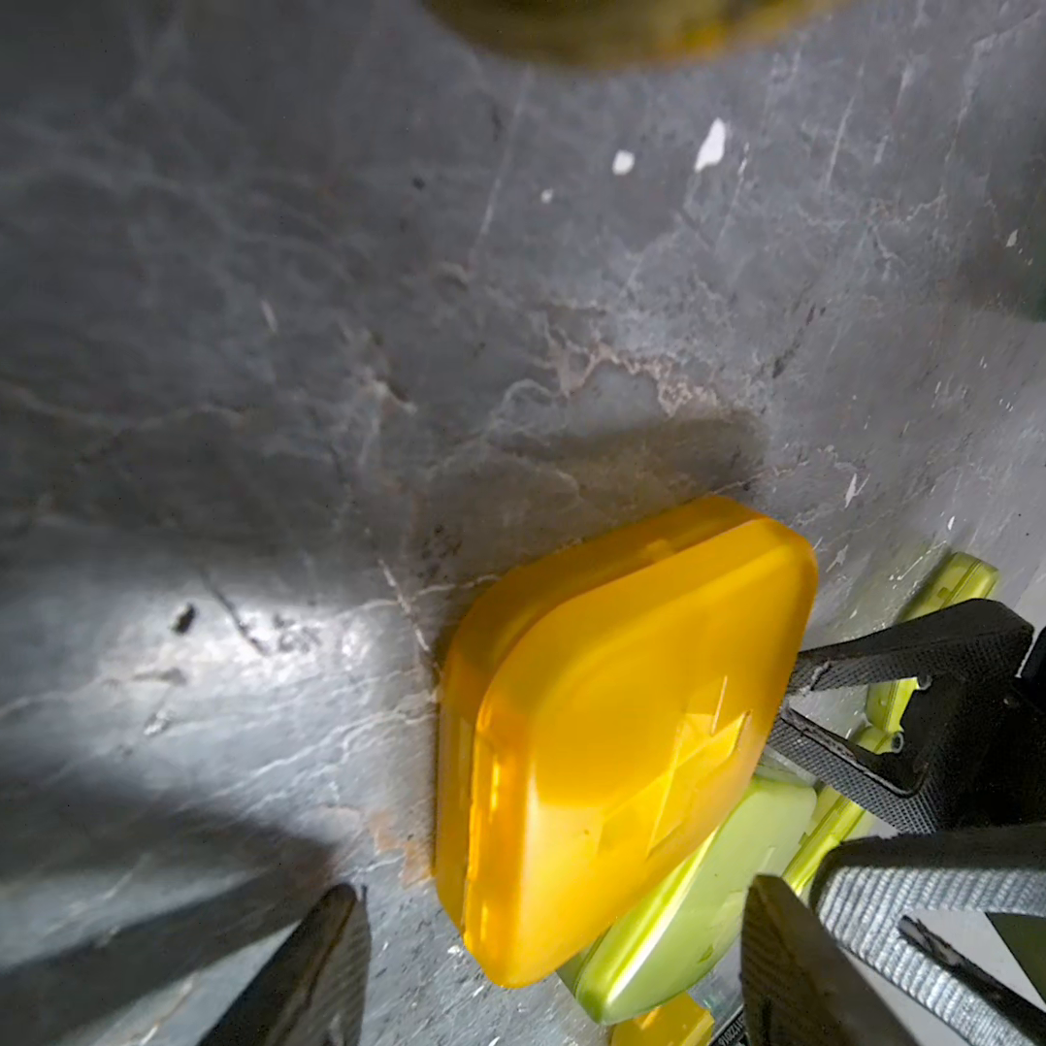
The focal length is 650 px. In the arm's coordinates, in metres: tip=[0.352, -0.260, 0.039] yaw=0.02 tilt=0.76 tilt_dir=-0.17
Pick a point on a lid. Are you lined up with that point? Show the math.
Lid: pixel (624, 652)
Spot straight below the gripper: (544, 913)
Offset right in the picture ≈ 0.017 m
Offset up in the picture ≈ 0.038 m
Picture right, in the arm's axes = (cos(yaw), sin(yaw)) = (cos(0.02), sin(0.02)) = (1.000, 0.020)
Picture up, in the arm's axes = (-sin(yaw), cos(yaw)) = (-0.020, 1.000)
Move = offset right × picture right + offset up × picture up = 0.017 × (1.000, 0.020) + 0.038 × (-0.020, 1.000) = (0.016, 0.038) m
New position = tip + move = (0.352, -0.260) + (0.016, 0.038) = (0.368, -0.222) m
Distance to move = √(0.016² + 0.038²) = 0.041 m
Lined up (within 0.02 m)? 0.041 ≥ 0.02, so no
